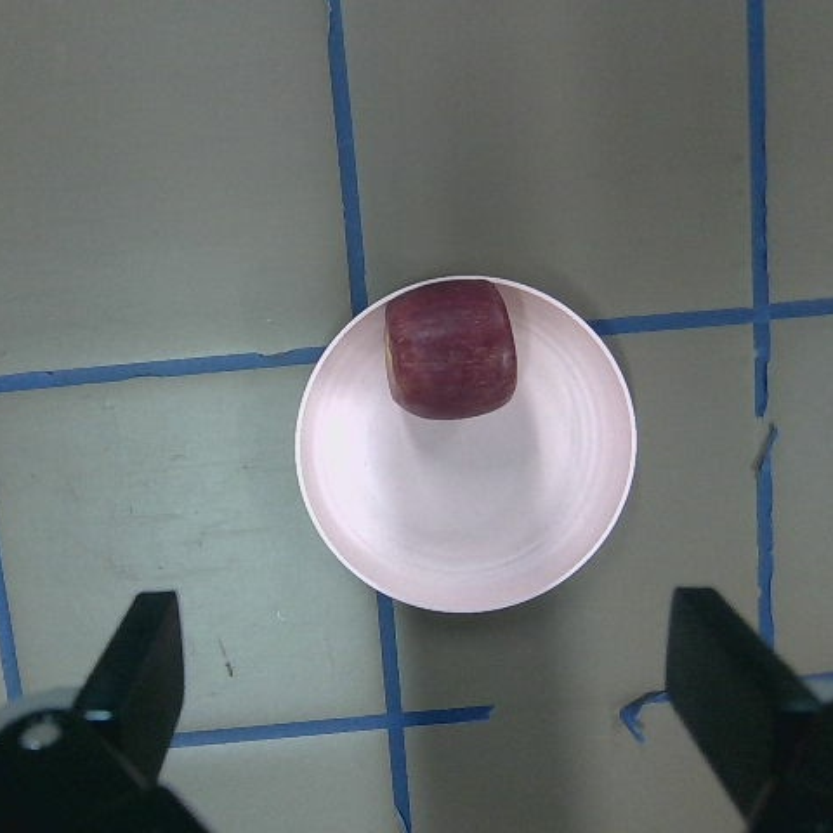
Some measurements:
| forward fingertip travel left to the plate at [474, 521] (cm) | 32.9 |
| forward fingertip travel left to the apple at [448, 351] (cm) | 25.9 |
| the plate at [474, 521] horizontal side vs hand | right |
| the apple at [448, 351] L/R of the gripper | right |
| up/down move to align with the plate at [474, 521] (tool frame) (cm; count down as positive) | 9.7 |
